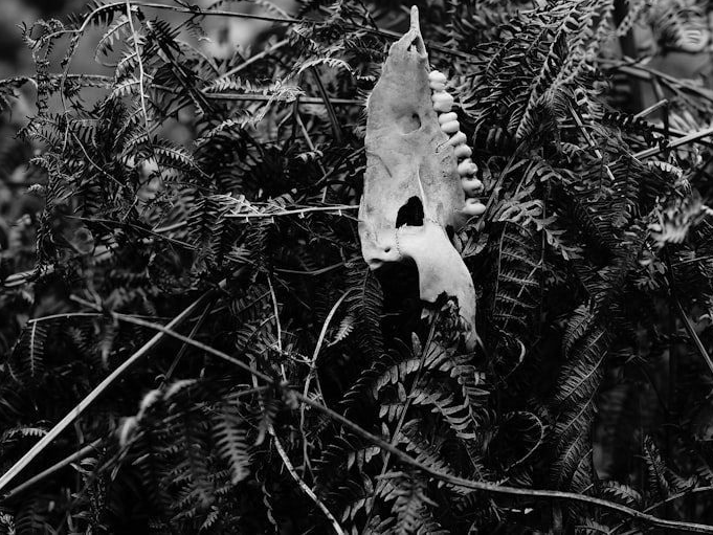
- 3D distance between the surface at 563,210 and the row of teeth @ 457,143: 7 cm
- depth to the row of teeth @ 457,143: 52 cm
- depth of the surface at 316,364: 52 cm
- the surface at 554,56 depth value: 53 cm
